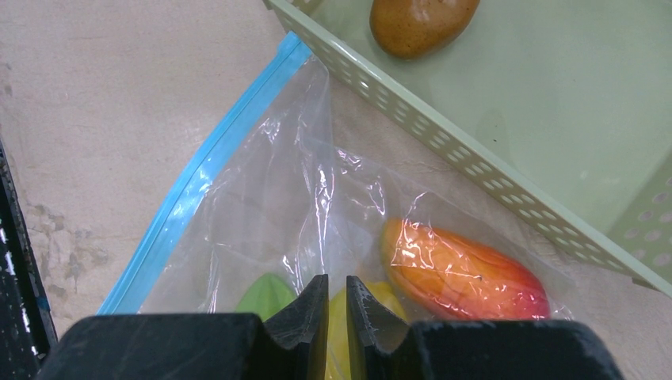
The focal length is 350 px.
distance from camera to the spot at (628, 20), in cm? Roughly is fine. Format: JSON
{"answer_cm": 25}
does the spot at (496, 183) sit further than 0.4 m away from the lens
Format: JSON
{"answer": false}
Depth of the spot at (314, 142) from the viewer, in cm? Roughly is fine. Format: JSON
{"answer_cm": 26}
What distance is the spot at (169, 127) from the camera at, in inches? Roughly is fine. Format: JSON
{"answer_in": 10}
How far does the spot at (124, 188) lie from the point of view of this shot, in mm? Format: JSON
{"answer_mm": 266}
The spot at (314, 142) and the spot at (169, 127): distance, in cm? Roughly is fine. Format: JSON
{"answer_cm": 12}
